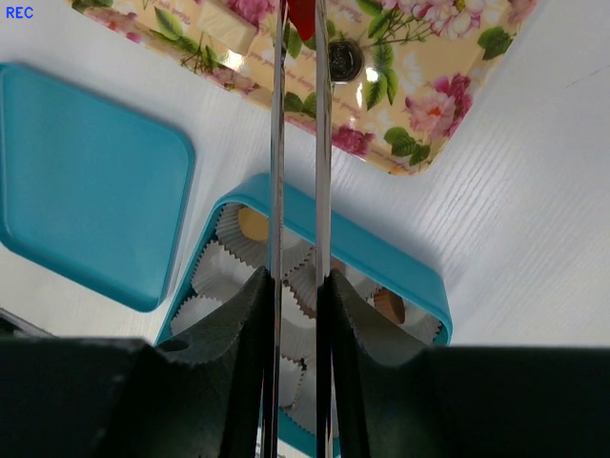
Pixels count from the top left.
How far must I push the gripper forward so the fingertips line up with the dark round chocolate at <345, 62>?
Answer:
14.7 cm
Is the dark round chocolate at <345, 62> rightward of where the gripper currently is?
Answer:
yes
